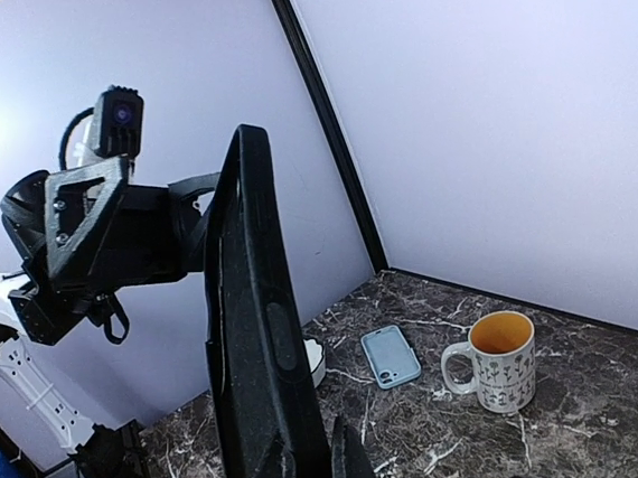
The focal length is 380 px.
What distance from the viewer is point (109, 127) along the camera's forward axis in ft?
0.785

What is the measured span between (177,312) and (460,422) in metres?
0.579

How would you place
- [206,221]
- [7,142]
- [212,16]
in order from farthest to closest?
[212,16], [7,142], [206,221]

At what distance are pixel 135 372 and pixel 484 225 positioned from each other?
76.2cm

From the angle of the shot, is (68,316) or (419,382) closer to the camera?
(68,316)

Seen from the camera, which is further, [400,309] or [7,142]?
[400,309]

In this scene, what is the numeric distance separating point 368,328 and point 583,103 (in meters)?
0.570

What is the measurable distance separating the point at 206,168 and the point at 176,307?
0.295 m

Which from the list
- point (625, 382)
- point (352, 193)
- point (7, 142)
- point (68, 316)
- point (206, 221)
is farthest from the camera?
point (352, 193)

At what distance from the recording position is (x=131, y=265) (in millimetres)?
228

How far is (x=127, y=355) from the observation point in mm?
701

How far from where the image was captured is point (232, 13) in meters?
0.751

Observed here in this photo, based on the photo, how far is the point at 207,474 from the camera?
52.9 centimetres

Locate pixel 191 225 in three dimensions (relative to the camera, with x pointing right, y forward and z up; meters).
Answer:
(-0.087, 0.253, 0.009)

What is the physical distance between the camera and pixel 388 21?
62.5cm

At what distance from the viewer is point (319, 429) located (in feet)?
0.264

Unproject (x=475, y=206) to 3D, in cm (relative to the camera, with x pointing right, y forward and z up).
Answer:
(29.4, 68.2, 6.2)

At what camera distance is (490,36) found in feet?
1.599

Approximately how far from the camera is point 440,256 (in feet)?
2.718

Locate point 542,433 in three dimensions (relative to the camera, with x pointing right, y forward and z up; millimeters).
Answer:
(289, 393, -248)

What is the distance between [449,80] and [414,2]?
0.487ft

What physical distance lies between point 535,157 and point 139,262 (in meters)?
0.565

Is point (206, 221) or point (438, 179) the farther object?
point (438, 179)
